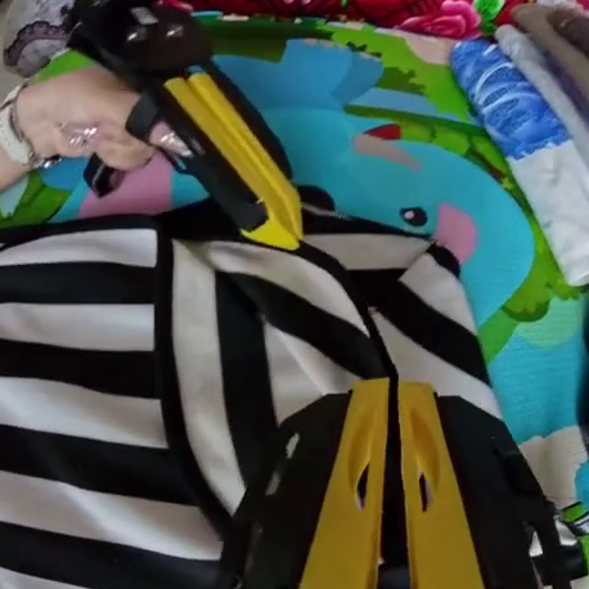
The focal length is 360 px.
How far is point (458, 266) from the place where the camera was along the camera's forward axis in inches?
12.64

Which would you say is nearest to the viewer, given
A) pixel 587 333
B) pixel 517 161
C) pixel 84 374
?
pixel 84 374

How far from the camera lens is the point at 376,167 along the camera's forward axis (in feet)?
1.29

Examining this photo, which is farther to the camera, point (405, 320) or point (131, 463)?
point (405, 320)

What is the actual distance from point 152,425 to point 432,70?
2.004 feet

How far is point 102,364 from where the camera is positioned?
264 millimetres

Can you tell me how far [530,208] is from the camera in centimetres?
39.4

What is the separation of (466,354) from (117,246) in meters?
0.31

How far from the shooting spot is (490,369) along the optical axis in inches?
11.49

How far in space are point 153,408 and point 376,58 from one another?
553 mm

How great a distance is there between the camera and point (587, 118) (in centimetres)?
31.9

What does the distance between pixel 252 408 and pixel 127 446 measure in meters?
0.10

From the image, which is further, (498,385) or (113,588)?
(498,385)

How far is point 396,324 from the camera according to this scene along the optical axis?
11.30 inches

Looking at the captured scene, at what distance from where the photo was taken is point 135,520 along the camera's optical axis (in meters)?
0.21

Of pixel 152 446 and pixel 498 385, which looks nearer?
pixel 152 446

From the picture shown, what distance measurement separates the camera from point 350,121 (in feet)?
1.41

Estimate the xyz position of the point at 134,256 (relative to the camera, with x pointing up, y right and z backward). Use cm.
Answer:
(3.6, -13.5, -30.4)

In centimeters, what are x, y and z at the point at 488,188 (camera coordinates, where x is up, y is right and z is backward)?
(14.1, 22.5, -40.1)

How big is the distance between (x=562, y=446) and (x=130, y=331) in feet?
1.30

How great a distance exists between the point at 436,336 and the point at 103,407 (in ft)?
0.87

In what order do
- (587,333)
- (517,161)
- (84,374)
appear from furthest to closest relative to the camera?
1. (517,161)
2. (587,333)
3. (84,374)

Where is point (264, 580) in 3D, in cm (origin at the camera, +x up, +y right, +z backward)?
(-5.1, -0.9, -5.4)
